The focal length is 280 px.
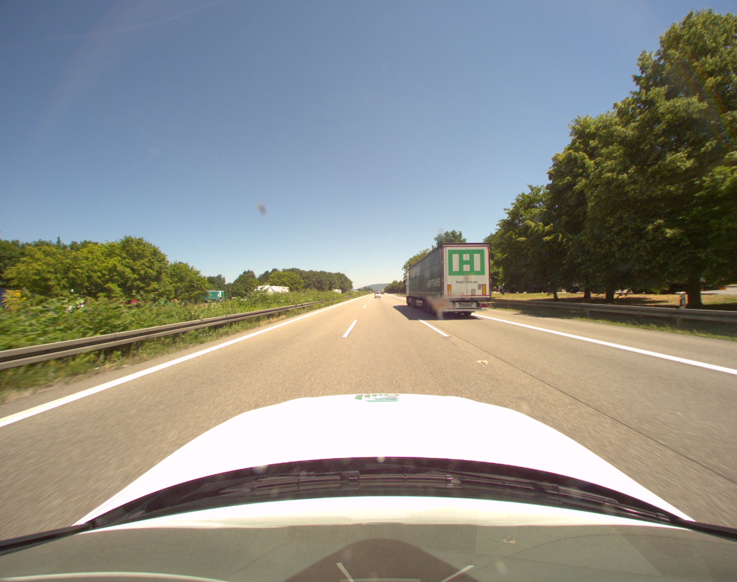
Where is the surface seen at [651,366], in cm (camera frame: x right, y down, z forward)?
(528, 145, 524)

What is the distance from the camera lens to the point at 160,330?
7956 mm

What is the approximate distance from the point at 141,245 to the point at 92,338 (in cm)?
4038

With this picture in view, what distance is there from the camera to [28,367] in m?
4.88

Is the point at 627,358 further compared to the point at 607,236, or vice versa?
the point at 607,236

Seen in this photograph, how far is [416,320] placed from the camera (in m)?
14.6

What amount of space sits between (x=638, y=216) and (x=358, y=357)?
1669cm

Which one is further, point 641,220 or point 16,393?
point 641,220

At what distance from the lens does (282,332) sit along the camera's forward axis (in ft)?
36.7

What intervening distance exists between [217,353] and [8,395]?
3382 millimetres

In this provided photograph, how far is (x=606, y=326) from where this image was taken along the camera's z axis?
417 inches

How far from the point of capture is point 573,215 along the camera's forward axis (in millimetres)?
23105

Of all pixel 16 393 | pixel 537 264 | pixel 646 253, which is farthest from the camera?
pixel 537 264

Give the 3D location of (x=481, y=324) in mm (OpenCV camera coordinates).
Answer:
(4725, 1536, 12085)

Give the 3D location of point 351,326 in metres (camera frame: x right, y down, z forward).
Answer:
(-1.00, 1.66, 12.44)

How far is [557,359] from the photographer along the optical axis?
19.1 ft

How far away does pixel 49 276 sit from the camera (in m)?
28.1

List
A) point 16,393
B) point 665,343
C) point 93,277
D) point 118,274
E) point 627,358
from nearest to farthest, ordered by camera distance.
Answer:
point 16,393
point 627,358
point 665,343
point 93,277
point 118,274

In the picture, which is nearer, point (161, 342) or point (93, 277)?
point (161, 342)

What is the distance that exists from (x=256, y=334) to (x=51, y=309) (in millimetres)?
5439

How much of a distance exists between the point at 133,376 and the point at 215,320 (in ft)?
18.7

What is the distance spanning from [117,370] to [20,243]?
74.1 m

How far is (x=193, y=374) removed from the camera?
545cm
